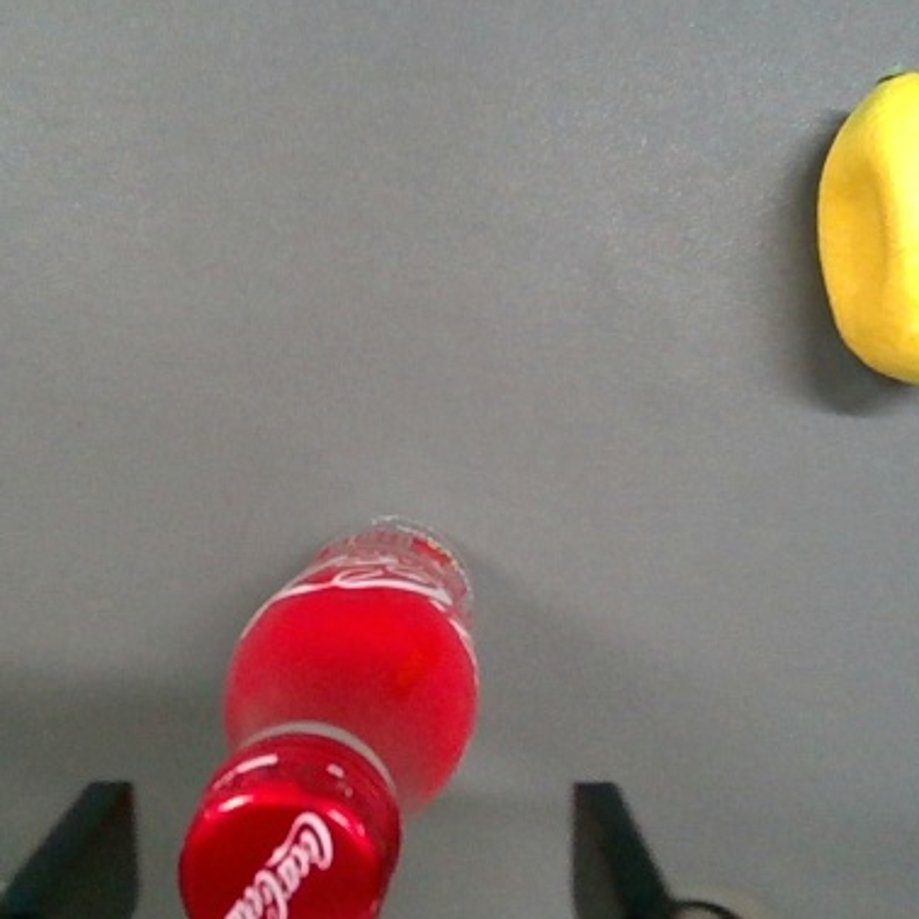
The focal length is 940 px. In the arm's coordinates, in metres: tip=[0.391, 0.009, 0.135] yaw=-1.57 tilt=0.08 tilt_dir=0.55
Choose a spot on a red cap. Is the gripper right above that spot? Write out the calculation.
Red cap: at (290, 857)
Going straight down, the gripper lands at: (342, 816)
Gap right in the image: about -0.001 m
Gap up in the image: about 0.012 m, after correcting for the viewing angle (in raw pixels, the point is below the landing spot)
Image right, in the arm's axes = (cos(yaw), sin(yaw)) = (cos(-1.57), sin(-1.57)) = (0.001, -1.000)
Image up, in the arm's axes = (-sin(yaw), cos(yaw)) = (1.000, 0.001)
Move = gap right * image right + gap up * image up = -0.001 * (0.001, -1.000) + 0.012 * (1.000, 0.001) = (0.012, 0.001) m
Target = tip + move = (0.391, 0.009) + (0.012, 0.001) = (0.403, 0.010) m
Length of the move = sqrt(0.012^2 + 0.001^2) = 0.012 m
Lined up (within 0.02 m)? 0.012 < 0.02, so yes
